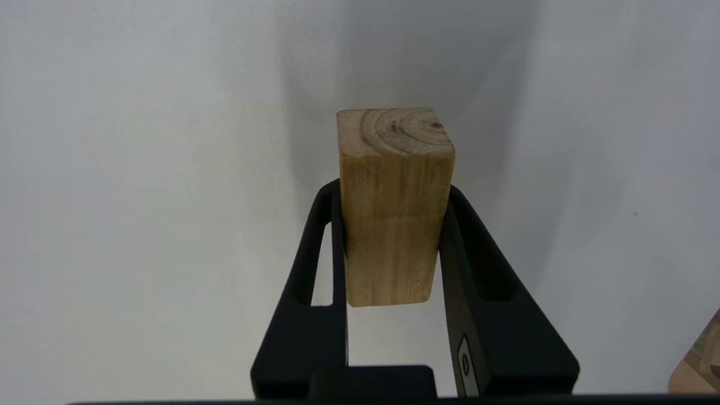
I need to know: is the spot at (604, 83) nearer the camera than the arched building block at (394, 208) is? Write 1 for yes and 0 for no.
0
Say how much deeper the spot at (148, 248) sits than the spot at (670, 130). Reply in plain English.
The distance from the camera to the spot at (148, 248) minus the distance to the spot at (670, 130) comes out to 3.0 cm.
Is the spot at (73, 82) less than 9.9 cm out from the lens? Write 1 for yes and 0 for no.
0
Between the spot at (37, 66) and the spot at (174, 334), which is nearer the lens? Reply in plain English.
Of the spot at (174, 334) and the spot at (37, 66), nearest the camera position is the spot at (37, 66).
